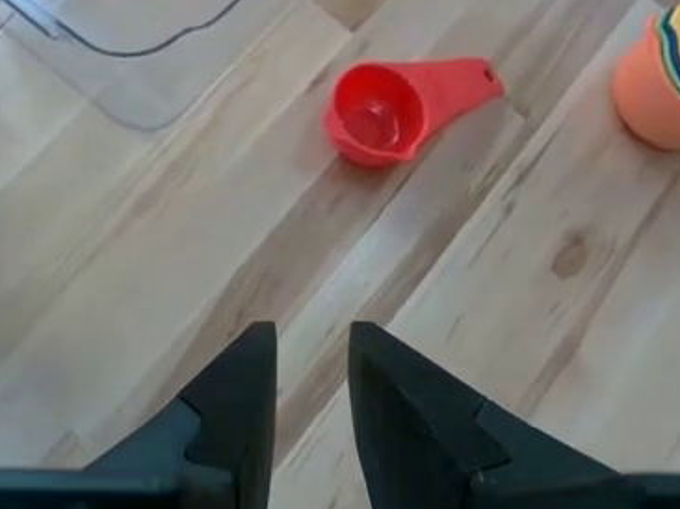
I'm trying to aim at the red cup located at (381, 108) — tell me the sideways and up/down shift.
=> right by 63 mm and up by 8 mm
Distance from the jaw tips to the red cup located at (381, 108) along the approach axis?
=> 288 mm
